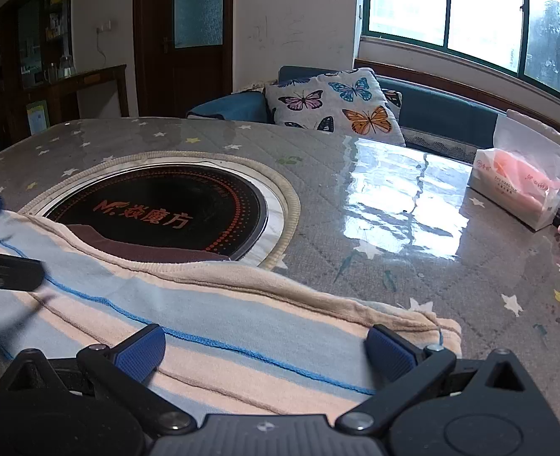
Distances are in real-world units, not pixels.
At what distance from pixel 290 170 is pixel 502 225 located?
0.255 m

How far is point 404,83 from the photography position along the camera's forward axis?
155.1cm

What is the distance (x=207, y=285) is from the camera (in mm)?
181

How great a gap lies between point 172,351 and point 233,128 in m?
0.434

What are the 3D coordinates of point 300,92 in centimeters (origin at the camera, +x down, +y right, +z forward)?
(-68.2, 11.0, 146.1)

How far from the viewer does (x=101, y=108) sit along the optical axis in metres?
2.340

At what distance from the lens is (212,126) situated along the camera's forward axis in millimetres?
521

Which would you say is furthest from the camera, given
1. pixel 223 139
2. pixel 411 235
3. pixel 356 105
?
pixel 356 105

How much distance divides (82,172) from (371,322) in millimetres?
389

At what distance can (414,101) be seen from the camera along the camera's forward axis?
5.013 feet

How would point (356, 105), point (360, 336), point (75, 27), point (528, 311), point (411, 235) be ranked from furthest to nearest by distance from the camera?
point (75, 27) > point (356, 105) > point (411, 235) > point (528, 311) > point (360, 336)

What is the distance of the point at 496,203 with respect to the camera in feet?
1.093

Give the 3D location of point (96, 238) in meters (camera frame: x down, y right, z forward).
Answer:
(0.006, -0.150, 0.224)

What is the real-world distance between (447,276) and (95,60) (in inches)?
117.40

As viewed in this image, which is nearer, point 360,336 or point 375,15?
point 360,336

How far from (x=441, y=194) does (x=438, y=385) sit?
1.016 feet

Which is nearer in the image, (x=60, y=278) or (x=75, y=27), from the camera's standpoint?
(x=60, y=278)

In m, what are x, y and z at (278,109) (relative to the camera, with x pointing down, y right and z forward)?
(-0.590, -0.002, 1.475)

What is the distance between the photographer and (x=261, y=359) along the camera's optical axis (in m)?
0.134

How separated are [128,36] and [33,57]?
269.0 cm

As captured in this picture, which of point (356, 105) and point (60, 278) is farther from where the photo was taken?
point (356, 105)

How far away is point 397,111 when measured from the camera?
1.530 metres

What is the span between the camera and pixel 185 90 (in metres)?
2.241
